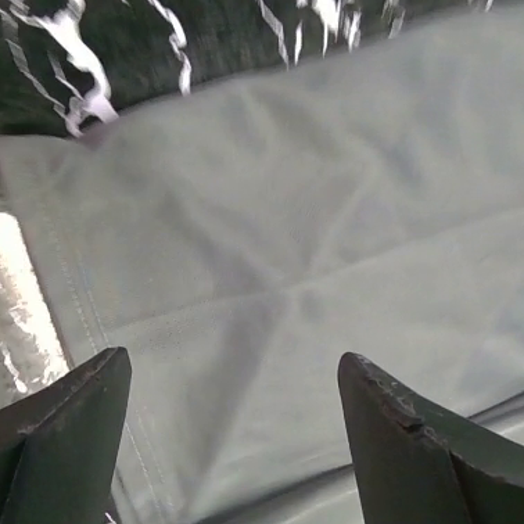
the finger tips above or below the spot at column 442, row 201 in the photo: below
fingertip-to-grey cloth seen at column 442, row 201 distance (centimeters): 16
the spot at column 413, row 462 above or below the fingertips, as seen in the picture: below
